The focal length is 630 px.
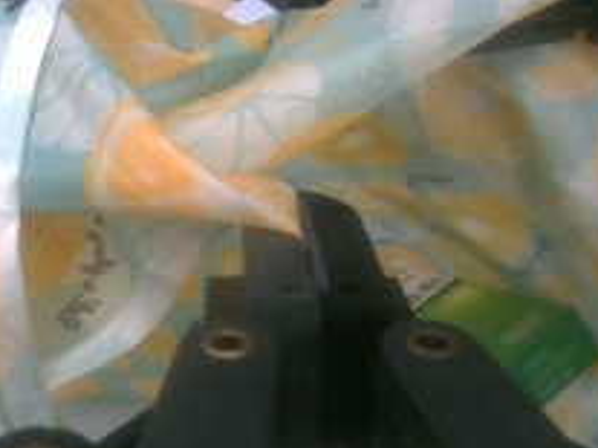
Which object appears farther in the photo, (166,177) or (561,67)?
(561,67)

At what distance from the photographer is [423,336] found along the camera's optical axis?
7.6cm

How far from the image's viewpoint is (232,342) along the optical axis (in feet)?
0.242

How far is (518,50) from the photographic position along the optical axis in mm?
200

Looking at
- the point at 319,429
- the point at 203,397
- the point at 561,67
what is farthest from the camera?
the point at 561,67

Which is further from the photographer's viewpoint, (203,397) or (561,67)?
(561,67)

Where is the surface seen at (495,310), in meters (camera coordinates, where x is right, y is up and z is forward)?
(0.069, -0.031, 0.232)

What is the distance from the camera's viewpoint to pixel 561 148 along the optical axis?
0.195 m

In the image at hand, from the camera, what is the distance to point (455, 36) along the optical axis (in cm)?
16.5

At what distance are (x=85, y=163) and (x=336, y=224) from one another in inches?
1.72

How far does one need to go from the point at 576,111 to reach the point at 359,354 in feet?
0.472

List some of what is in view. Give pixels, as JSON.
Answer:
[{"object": "green card", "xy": [501, 330]}, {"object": "cloth", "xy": [200, 148]}, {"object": "white strap", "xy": [13, 180]}]

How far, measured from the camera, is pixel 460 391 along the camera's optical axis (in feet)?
0.218

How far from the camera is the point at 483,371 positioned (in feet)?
0.228

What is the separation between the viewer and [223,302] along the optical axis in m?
0.090

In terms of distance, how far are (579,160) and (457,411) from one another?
0.498ft

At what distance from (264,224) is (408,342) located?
40 mm

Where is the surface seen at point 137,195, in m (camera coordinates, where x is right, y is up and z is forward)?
(-0.027, 0.005, 0.102)
